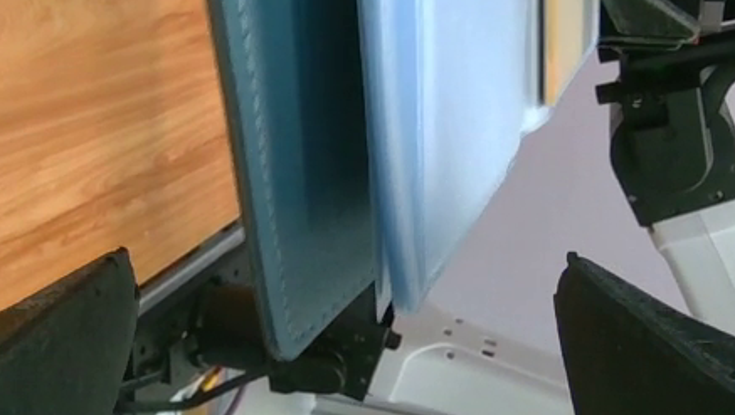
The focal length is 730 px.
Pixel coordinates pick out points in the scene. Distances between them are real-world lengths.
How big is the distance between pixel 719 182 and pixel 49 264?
0.34m

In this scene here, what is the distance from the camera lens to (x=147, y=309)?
46.8 cm

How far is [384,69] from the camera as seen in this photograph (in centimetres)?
9.8

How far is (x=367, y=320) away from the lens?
47.8 centimetres

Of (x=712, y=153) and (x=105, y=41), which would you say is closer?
(x=712, y=153)

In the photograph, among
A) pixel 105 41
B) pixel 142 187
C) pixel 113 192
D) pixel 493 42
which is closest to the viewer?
pixel 493 42

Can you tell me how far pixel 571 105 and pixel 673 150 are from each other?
377mm

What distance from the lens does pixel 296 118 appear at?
0.10 m

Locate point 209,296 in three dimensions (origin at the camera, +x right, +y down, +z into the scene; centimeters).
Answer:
(-11.4, 6.4, 52.6)

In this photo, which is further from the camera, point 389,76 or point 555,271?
point 555,271

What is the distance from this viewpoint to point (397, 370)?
0.48 metres

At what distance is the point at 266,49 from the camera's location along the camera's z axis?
0.09 meters

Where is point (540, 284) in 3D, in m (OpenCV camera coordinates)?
(0.185, 0.082, 0.784)

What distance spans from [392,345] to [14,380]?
1.290 feet

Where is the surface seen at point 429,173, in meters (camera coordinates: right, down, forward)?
(0.010, -0.005, 0.113)

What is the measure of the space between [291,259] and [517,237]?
2.242ft

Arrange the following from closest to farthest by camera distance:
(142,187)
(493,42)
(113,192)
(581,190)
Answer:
(493,42)
(113,192)
(142,187)
(581,190)

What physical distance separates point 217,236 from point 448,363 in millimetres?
211

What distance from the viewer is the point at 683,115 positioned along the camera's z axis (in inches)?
13.45

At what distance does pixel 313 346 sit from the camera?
0.48 metres

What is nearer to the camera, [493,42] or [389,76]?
[389,76]

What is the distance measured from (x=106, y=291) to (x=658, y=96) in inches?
11.44

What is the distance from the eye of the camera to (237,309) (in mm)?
519
